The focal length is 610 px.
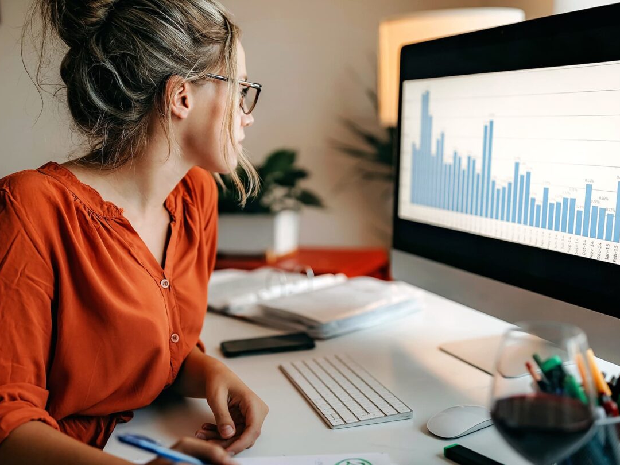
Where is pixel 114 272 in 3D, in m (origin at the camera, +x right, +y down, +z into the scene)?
(-0.26, 0.05, 0.82)

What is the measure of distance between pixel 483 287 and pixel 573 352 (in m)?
0.54

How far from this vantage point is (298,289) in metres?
1.46

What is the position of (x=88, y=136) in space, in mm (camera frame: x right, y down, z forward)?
(-343, -149, 938)

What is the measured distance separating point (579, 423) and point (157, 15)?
28.9 inches

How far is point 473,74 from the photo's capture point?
1.03m

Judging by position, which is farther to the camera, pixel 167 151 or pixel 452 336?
pixel 452 336

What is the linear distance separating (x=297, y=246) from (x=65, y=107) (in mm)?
1565

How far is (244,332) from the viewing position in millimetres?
1192

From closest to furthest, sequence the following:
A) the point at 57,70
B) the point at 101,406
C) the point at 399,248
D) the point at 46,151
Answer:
1. the point at 101,406
2. the point at 57,70
3. the point at 399,248
4. the point at 46,151

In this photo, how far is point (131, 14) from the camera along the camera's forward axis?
0.86 m

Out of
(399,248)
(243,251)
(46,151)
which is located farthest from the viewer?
(46,151)

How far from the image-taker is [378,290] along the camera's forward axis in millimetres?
1367

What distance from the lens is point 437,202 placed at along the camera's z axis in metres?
1.15

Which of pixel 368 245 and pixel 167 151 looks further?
pixel 368 245

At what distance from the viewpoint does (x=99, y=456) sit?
25.8 inches

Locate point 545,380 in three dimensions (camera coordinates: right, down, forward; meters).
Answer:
(0.20, 0.12, 0.52)

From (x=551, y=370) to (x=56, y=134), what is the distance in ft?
7.06

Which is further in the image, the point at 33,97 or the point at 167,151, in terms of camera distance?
the point at 33,97

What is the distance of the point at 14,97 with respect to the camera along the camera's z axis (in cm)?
246

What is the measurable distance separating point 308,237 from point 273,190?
0.66m

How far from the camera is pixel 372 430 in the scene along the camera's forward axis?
791 mm

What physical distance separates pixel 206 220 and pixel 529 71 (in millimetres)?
592
